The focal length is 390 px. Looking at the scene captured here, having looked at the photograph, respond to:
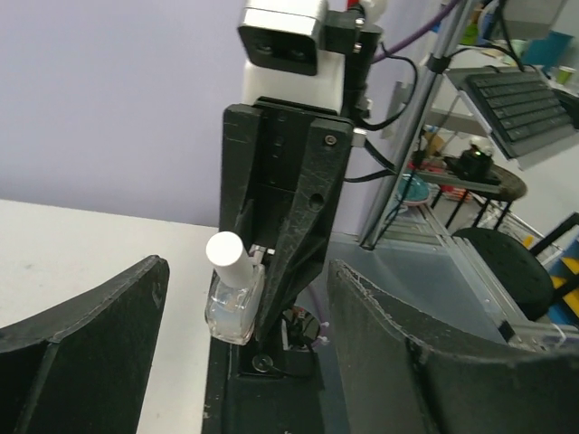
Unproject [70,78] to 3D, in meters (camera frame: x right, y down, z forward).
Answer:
(-0.403, -0.255, 0.687)

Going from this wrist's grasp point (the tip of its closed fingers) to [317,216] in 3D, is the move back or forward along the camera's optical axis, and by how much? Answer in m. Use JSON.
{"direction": "forward", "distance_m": 0.068}

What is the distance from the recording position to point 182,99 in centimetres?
73.3

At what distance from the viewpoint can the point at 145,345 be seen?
0.119 metres

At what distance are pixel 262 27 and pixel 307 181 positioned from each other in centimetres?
8.0

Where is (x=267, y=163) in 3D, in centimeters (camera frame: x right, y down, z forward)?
(-1.4, -3.3, 24.1)

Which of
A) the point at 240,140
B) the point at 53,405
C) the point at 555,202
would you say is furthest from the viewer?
the point at 555,202

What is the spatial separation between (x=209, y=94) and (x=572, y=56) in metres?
2.870

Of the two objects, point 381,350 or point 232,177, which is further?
point 232,177

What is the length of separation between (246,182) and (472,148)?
137.1 cm

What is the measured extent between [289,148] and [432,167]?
1.282 m

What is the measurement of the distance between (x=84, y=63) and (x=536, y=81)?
85.3 cm

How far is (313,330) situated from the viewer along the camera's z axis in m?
0.654

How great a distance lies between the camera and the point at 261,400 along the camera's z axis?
0.528 m

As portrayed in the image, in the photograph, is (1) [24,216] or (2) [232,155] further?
(1) [24,216]

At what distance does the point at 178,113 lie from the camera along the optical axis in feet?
2.449

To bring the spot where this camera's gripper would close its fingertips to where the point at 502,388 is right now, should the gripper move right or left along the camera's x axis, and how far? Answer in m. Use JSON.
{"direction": "right", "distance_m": 0.042}

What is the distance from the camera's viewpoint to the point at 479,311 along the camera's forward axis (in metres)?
0.806

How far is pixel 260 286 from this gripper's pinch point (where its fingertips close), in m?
0.054

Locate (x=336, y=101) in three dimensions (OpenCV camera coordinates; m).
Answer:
(0.027, -0.066, 0.229)

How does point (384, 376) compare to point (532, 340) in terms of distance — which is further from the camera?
point (532, 340)

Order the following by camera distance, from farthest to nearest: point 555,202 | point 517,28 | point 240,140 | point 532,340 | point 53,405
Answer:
point 555,202 > point 532,340 > point 517,28 > point 240,140 > point 53,405

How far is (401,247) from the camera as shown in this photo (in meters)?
0.934

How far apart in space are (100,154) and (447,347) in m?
0.827

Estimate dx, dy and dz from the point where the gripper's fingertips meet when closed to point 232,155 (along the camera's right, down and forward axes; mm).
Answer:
(-15, -53, 74)

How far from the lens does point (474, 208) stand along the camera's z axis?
7.687 ft

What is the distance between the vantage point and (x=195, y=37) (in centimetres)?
67.8
